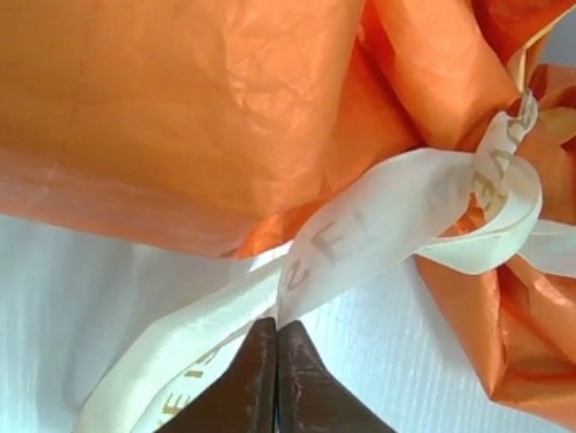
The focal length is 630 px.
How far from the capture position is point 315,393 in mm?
95

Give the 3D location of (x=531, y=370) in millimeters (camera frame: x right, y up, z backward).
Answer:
(90, -56, -225)

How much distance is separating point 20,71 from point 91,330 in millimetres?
110

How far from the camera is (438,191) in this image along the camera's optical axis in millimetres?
155

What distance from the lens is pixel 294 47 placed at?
4.08 inches

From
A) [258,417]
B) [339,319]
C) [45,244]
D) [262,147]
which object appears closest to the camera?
[258,417]

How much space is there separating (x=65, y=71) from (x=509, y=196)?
105mm

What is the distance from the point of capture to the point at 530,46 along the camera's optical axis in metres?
0.172

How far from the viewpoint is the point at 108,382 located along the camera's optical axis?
0.186 meters

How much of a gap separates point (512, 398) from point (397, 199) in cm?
11.5

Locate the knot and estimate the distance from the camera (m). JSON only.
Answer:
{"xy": [499, 175], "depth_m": 0.155}

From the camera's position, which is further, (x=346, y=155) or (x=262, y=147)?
(x=346, y=155)

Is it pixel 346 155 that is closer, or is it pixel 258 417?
pixel 258 417

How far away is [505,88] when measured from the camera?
167 mm

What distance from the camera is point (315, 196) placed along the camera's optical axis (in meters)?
0.125

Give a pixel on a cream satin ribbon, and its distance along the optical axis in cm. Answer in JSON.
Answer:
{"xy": [410, 199], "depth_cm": 15.2}

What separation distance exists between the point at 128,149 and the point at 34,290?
0.300 ft

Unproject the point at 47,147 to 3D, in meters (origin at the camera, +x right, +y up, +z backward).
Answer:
(-0.041, 0.012, -0.105)

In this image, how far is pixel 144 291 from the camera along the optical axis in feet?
0.626
